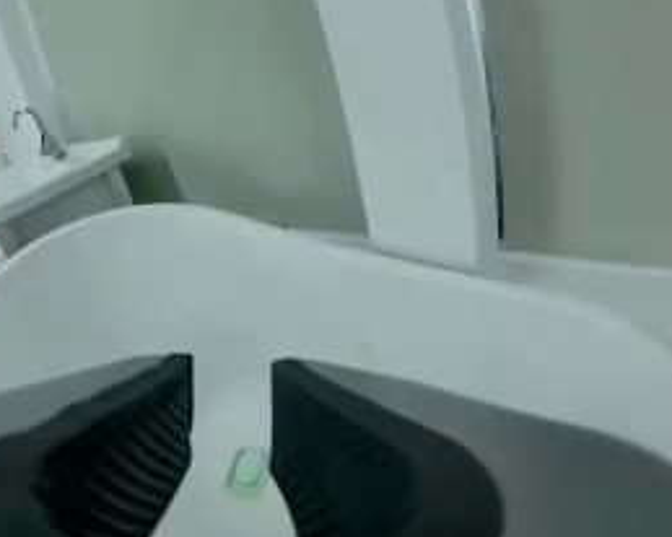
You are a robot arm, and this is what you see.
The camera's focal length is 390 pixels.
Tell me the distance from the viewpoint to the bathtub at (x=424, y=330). approx. 31.7 in
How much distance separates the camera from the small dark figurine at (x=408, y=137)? I don't see any small dark figurine in this image.
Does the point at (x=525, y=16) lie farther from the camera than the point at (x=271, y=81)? no
